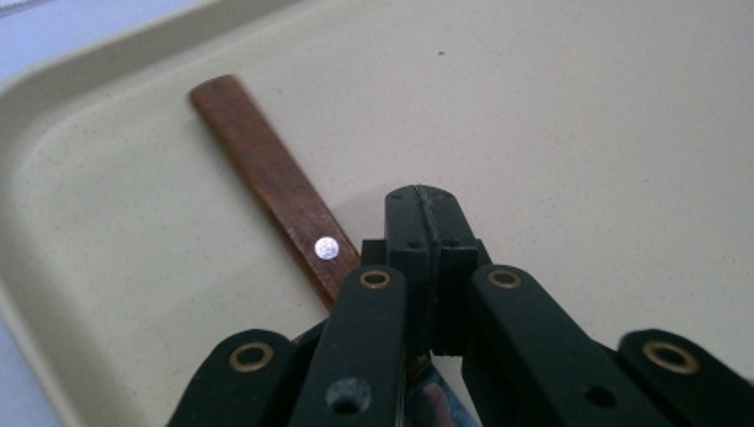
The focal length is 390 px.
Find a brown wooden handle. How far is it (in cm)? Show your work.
Position in the image: (272, 177)
Endpoints: (258, 200), (301, 172)
Size in the image = √((301 − 258)² + (200 − 172)²) = 51 px
Real size ≈ 1.4 cm
Distance from the camera = focal length × real size ÷ size in the image = 390 × 1.4 ÷ 51 = 10.7 cm
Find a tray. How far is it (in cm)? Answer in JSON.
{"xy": [564, 111], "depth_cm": 14.7}
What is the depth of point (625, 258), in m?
0.13
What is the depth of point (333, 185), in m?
0.12
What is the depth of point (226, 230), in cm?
10.7
